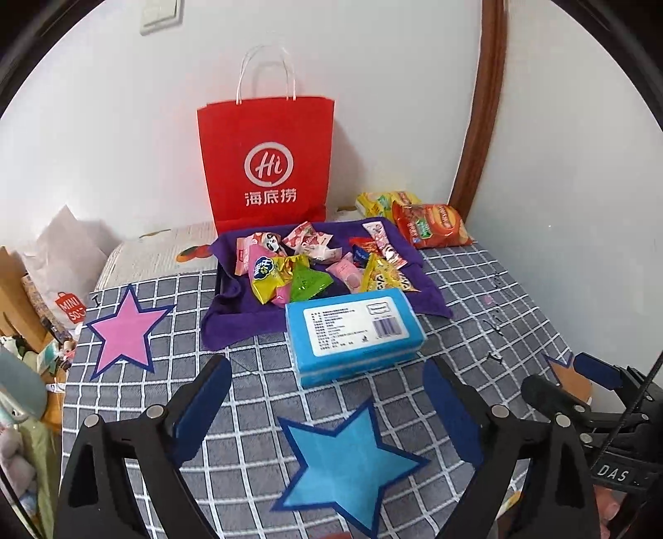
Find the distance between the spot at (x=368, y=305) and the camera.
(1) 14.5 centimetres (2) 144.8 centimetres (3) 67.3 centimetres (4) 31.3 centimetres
4
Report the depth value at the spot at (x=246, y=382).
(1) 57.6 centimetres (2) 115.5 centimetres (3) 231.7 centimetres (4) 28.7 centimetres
4
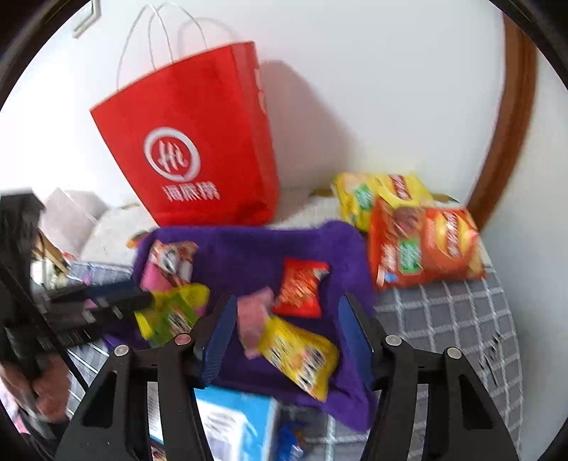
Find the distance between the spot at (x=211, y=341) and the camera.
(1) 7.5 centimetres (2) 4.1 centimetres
1
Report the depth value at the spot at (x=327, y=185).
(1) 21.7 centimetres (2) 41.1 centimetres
2
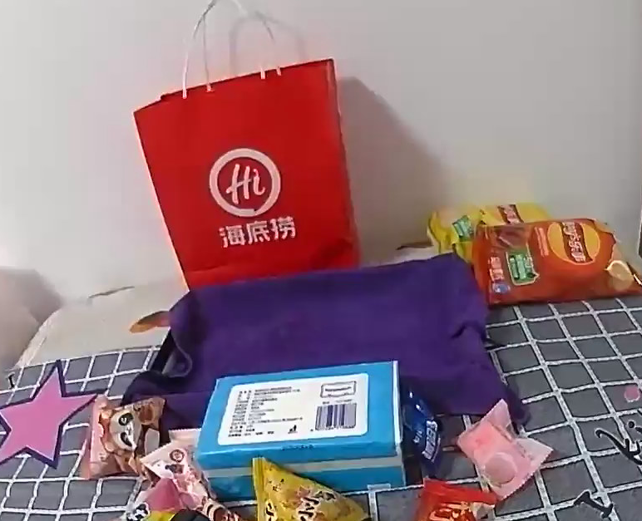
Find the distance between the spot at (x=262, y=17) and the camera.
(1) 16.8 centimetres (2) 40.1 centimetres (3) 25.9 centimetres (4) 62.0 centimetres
4
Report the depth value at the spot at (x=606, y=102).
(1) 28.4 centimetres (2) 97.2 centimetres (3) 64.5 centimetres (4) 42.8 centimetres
3
